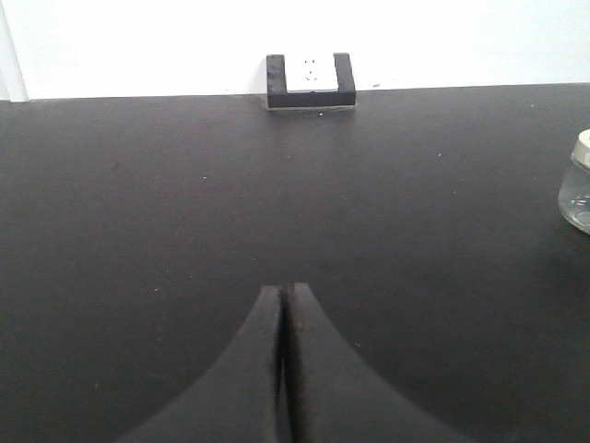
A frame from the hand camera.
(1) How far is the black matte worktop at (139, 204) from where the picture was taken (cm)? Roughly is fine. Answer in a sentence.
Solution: I'd say 47 centimeters.
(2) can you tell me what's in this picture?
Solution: a mostly bare dark tabletop with a power socket against the white wall at the back, part of a clear jar at the right edge, and dark gripper fingers at the bottom.
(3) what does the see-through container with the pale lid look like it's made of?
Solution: it looks like clear glass or plastic.
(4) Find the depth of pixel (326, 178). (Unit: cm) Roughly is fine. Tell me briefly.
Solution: Somewhere near 52 centimeters.
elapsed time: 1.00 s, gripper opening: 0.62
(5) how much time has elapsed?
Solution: 1.00 s
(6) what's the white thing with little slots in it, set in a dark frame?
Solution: a power socket
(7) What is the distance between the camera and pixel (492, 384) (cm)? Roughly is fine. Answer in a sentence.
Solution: It's 27 centimeters away.
